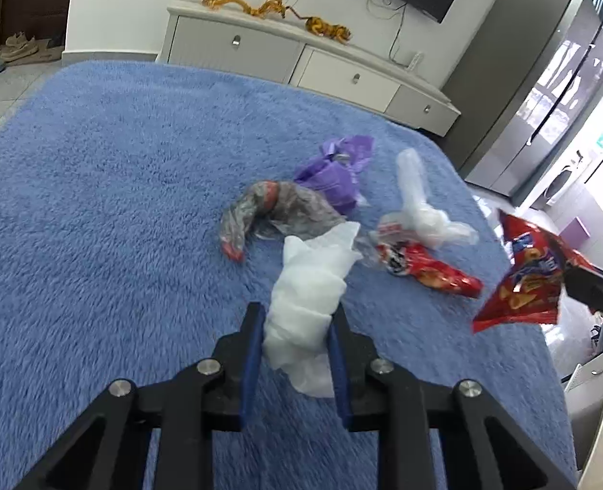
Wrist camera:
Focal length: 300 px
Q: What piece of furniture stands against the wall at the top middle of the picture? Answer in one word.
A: Cabinet
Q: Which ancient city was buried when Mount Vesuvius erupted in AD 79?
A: The Roman city of Pompeii was buried by that eruption.
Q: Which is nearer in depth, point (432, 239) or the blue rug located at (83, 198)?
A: the blue rug located at (83, 198)
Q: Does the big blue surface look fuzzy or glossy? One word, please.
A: Fuzzy
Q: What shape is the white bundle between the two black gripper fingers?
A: It is an elongated, twisted bundle that flares out at both ends.
